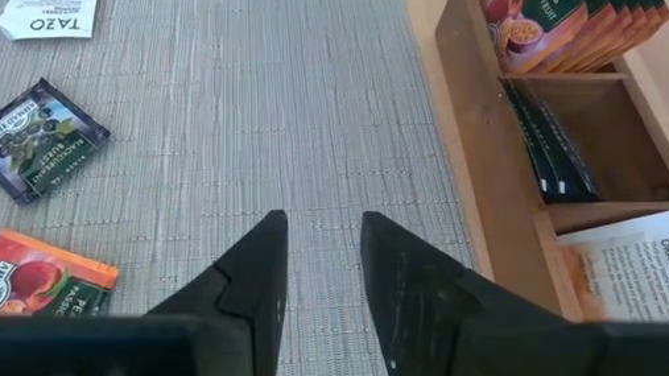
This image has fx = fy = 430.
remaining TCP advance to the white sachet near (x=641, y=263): 73 mm
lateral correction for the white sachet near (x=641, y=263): right
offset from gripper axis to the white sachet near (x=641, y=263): right 153 mm, down 52 mm
